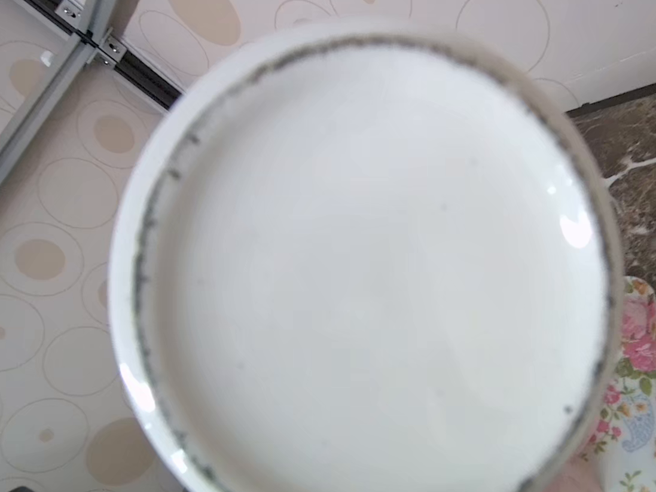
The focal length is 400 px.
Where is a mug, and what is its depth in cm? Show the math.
Location: (362, 295)
Edge pixels: (156, 129), (573, 452)
Size in the image = sqrt((573 - 156)**2 + (452 - 129)**2) = 527 px
Actual size ~ 7.4 cm
Distance from the camera = focal length * actual size / size in the image = 400 * 7.4 / 527 = 5.6 cm
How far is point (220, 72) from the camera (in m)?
0.05
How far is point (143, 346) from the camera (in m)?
0.06
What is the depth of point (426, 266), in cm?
6.0
